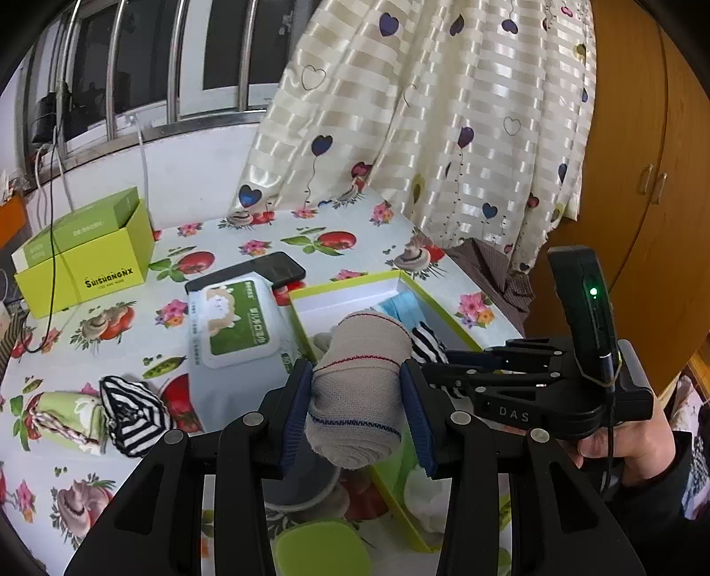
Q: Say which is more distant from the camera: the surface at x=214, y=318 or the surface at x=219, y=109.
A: surface at x=219, y=109
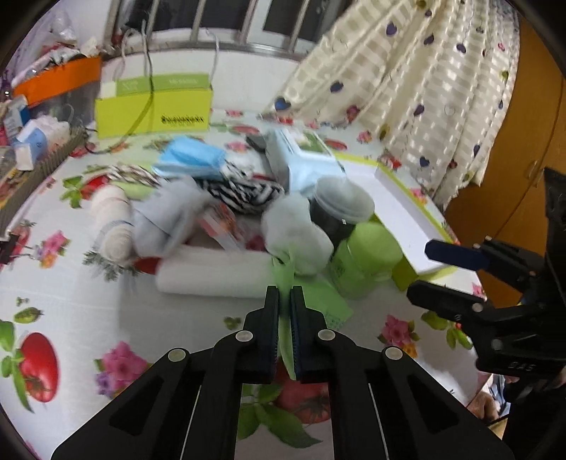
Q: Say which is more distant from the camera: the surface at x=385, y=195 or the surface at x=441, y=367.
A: surface at x=385, y=195
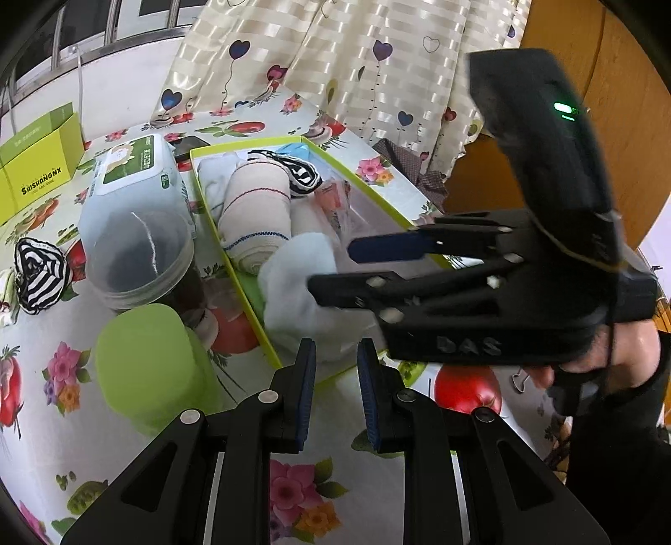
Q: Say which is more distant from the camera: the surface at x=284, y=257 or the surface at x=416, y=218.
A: surface at x=416, y=218
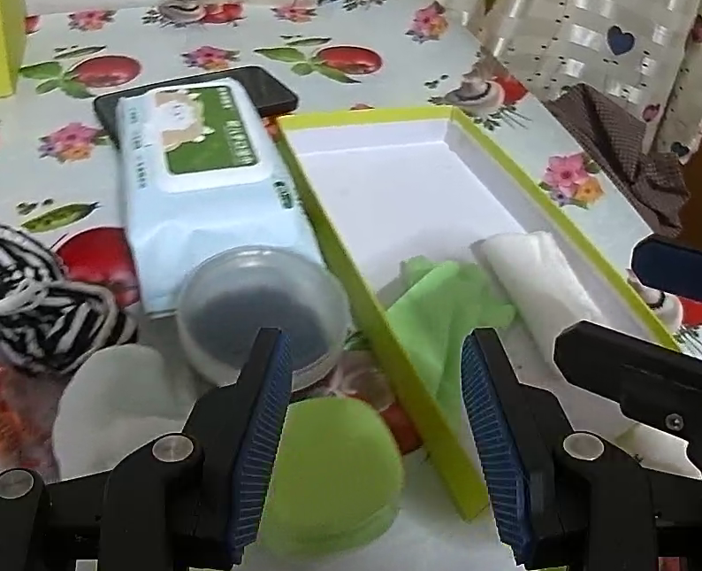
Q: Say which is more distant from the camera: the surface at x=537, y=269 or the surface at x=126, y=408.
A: surface at x=537, y=269
